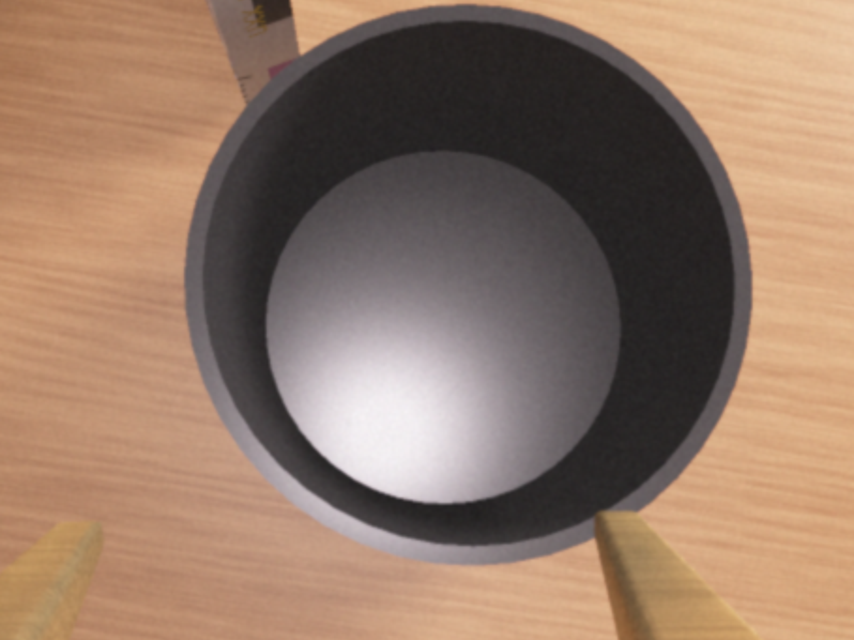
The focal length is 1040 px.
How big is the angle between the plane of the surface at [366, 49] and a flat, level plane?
89 degrees
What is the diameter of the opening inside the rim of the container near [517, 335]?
9.5 cm
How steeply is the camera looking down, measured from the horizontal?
82 degrees
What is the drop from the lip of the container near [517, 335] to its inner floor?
6.5 cm
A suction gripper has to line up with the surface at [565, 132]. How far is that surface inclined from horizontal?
85 degrees
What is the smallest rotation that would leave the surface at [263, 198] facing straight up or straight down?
86 degrees
